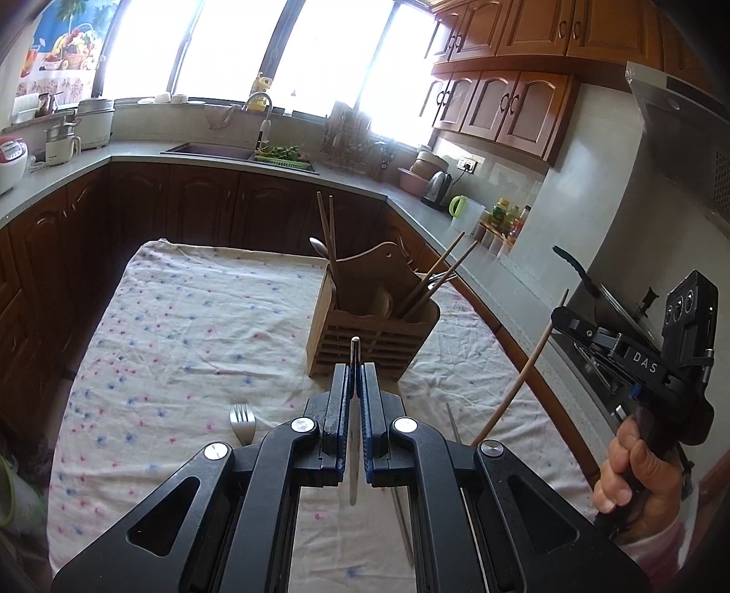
* **the tablecloth at (183, 329) depth from viewpoint (inches):** 14
* **which nearer the spot at (221, 74) or the spot at (242, 439):** spot at (242, 439)
* **the spot at (353, 72) depth beyond the spot at (363, 340) (inches):** 44
* **the spot at (201, 255)-the spot at (378, 185) closer to camera:** spot at (201, 255)
* **the spot at (353, 153) depth (inches):** 59
* **estimated 3D distance, the spot at (378, 185) to the tablecloth at (183, 329) (inches):** 55
